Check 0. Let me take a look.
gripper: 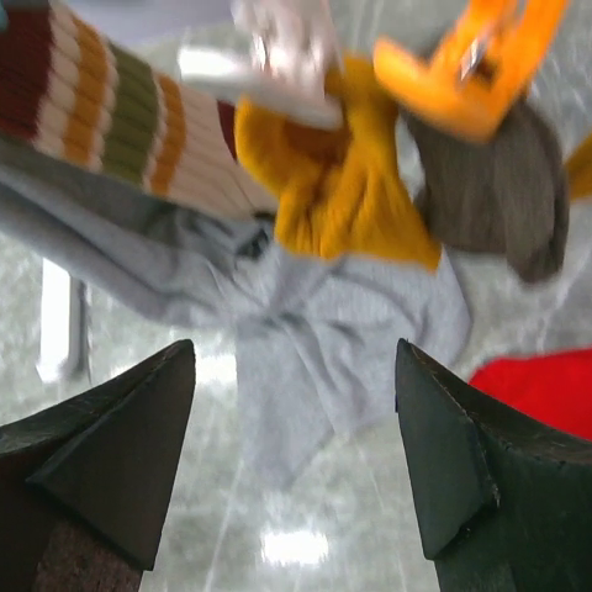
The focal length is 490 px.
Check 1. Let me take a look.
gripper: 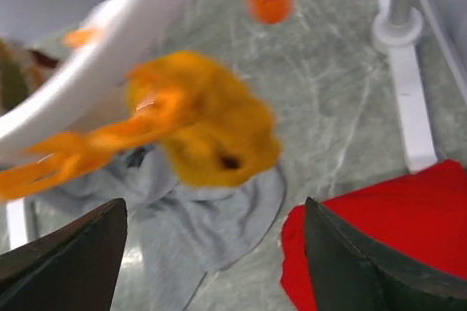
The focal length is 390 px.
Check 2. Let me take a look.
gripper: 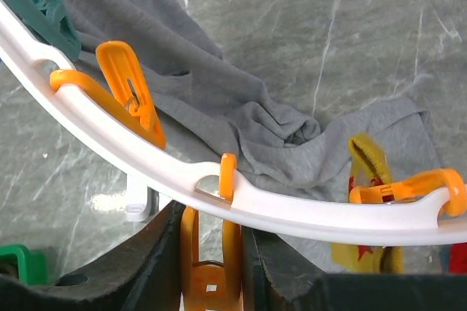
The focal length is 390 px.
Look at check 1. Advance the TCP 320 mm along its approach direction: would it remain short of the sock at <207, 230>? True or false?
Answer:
false
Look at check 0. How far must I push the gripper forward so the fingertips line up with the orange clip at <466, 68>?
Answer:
10 mm
